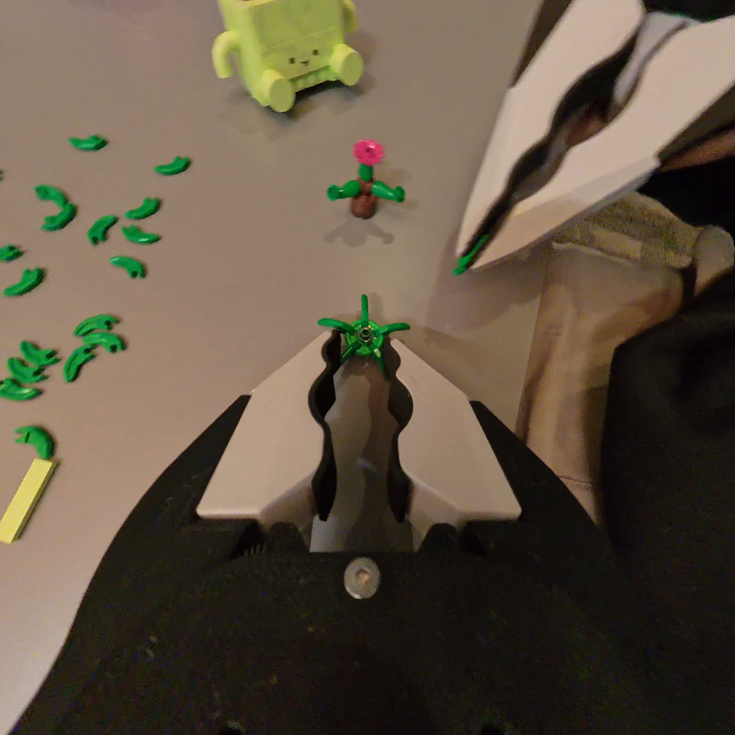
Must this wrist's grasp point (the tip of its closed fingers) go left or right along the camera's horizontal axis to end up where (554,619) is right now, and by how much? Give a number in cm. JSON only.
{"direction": "right", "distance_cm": 2.8}

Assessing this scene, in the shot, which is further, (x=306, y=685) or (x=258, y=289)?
(x=258, y=289)

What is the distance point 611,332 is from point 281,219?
207mm

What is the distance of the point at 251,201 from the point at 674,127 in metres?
0.18

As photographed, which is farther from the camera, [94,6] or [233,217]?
[94,6]

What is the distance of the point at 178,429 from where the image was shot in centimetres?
14.4

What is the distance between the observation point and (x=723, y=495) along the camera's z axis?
0.12 m

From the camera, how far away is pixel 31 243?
0.531 feet

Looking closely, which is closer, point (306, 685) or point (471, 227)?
point (306, 685)

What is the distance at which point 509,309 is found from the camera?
173mm

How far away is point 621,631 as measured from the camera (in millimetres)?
48

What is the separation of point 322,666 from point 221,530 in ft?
0.10

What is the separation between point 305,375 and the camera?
105 millimetres

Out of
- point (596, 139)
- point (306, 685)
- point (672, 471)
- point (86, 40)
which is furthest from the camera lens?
point (86, 40)

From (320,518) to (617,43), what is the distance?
207 mm

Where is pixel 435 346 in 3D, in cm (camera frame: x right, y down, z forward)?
(3.6, -1.1, 16.4)

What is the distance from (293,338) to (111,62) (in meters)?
0.22

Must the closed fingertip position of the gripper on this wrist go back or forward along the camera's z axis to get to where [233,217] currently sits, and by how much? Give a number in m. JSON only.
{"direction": "forward", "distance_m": 0.023}

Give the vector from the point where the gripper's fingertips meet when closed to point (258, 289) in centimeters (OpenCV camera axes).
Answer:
(-5.8, -2.7, 1.3)

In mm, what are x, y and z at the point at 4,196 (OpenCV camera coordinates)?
(-197, -93, 167)

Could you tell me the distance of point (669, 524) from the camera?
127 millimetres

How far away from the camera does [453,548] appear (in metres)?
0.06

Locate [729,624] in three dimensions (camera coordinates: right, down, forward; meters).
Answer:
(0.127, 0.090, 0.108)

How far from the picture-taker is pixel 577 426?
0.568 feet

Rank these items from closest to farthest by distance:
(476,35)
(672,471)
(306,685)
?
(306,685), (672,471), (476,35)

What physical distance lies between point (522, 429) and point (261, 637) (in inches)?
6.73

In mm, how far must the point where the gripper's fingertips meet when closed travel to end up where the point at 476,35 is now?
260
